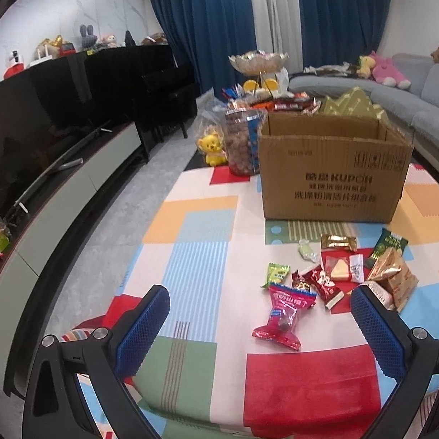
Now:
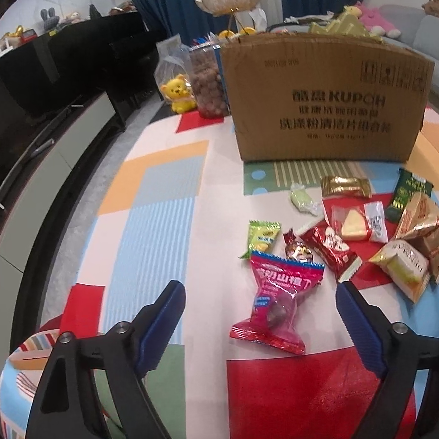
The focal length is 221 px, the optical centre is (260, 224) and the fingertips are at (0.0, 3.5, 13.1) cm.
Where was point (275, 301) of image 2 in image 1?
[284, 313]
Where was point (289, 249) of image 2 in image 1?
[294, 283]
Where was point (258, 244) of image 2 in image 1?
[274, 278]
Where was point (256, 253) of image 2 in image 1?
[273, 283]
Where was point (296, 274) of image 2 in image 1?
[298, 298]
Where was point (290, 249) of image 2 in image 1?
[295, 283]
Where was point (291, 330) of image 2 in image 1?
[293, 333]
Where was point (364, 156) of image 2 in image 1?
[355, 219]
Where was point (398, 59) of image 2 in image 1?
[383, 149]
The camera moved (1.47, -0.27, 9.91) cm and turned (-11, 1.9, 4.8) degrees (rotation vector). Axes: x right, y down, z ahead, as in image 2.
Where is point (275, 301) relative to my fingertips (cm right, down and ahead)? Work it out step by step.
Match in image 1: (284, 313)
Lens distortion: too large to triangulate
Depth by eye ≈ 14.6 cm
Right of the camera ≈ 1.1 cm
Down from the camera ≈ 5.4 cm
Offset = (right, down, depth) - fingertips = (1.1, 5.4, 14.6) - (0.0, 3.5, 13.1) = (1.1, 1.9, 1.5) cm
Between the fingers? no
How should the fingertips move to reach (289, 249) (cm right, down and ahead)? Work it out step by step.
Match in image 1: (294, 283)
Lens distortion: too large to triangulate
Depth by eye ≈ 18.7 cm
Right of the camera = (x - centre x) · depth / focal length = (289 - 260) · 18.7 / 221 = 2.5 cm
Down from the camera = (y - centre y) · depth / focal length = (249 - 224) · 18.7 / 221 = 2.1 cm
Offset = (right, down, depth) - fingertips = (2.5, 2.1, 18.7) - (0.0, 3.5, 13.1) = (2.5, -1.4, 5.6) cm
Between the fingers? no
